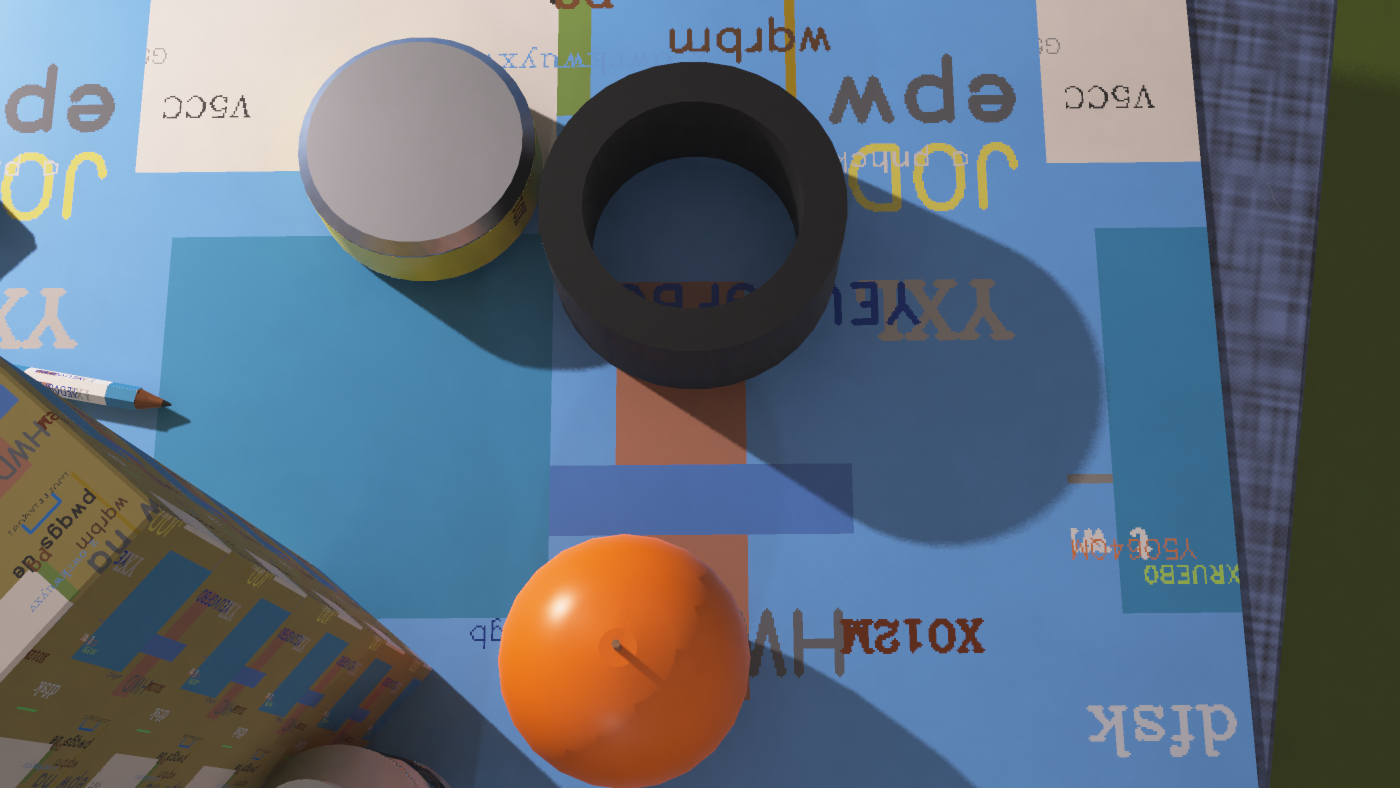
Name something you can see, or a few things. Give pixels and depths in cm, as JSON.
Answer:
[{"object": "can", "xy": [421, 158], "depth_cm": 58.1}]

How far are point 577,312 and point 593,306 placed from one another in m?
0.015

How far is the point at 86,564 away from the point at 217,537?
0.157ft

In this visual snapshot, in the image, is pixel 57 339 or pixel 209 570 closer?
pixel 209 570

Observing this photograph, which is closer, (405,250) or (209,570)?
(209,570)

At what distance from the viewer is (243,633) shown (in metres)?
0.376

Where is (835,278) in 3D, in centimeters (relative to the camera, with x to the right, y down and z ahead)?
(4.9, -4.2, 59.3)

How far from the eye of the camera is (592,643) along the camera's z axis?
1.628ft

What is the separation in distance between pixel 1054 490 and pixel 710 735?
16.0 centimetres

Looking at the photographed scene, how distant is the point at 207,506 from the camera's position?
0.404m

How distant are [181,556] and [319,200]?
0.930 ft

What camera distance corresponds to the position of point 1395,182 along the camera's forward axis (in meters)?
1.410

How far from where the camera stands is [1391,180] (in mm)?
1411

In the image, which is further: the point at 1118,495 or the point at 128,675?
the point at 1118,495

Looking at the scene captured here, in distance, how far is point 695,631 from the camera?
1.648 feet

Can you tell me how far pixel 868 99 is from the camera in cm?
62.3

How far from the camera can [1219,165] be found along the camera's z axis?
61.6 cm

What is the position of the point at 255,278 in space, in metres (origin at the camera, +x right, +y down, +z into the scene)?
(-0.165, -0.043, 0.607)
